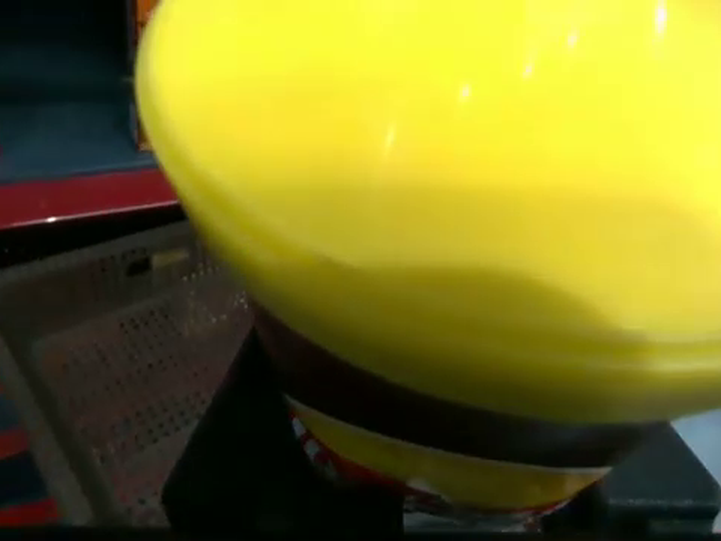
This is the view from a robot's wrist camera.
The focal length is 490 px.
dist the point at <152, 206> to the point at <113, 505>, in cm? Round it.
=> About 29 cm
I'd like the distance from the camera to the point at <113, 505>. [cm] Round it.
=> About 43 cm
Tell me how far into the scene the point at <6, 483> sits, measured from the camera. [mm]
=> About 819 mm
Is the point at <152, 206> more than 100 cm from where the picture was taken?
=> No
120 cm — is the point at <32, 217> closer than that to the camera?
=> Yes
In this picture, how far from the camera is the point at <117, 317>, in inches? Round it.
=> About 22 in
